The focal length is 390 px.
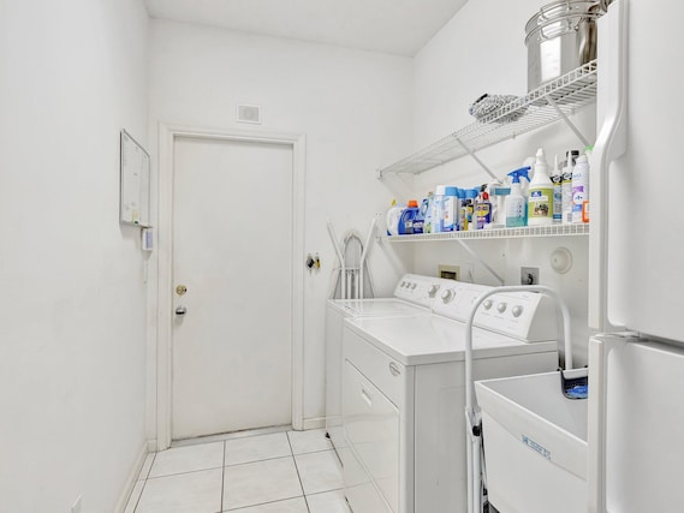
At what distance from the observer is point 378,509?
1465 mm

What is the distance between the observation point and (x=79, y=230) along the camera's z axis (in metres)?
1.40

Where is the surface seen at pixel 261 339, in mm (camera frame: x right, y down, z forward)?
(-549, 568, 2682)

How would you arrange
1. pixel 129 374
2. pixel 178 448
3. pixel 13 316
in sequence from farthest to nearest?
pixel 178 448
pixel 129 374
pixel 13 316

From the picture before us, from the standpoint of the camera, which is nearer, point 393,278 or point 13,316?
point 13,316

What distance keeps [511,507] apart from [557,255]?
1.01 meters

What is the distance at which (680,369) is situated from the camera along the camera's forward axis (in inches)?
20.6

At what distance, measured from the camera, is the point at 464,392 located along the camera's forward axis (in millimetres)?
1321

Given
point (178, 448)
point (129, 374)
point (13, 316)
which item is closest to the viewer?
point (13, 316)

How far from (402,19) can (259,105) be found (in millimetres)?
1059

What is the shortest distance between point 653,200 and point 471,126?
1319mm

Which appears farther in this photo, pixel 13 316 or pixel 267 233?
pixel 267 233

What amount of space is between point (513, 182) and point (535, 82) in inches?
14.0

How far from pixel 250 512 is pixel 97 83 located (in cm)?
199

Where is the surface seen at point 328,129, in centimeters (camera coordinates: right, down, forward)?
(-9, -90, 273)

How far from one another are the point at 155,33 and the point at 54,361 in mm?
2113

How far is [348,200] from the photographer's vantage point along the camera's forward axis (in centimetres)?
277

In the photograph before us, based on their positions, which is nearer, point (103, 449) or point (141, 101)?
point (103, 449)

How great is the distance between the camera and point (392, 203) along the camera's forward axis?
8.98ft

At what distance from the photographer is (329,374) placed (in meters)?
2.52

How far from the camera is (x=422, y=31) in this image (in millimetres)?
2550

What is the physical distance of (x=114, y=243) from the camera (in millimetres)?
1791

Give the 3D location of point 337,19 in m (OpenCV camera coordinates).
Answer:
(-0.03, -1.47, 2.42)
